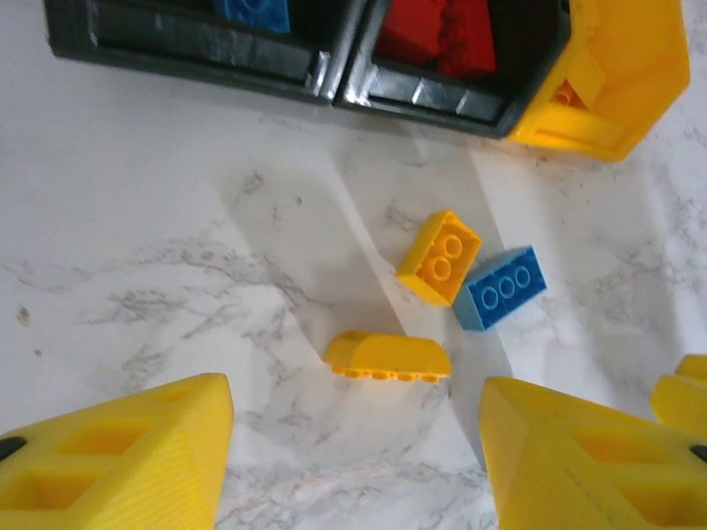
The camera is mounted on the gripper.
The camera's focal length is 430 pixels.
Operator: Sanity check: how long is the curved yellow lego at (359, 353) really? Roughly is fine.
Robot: 7 cm
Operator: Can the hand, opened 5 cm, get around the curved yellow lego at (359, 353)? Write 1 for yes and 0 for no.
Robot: 1
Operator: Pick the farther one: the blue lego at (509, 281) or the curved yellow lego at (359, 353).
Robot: The blue lego
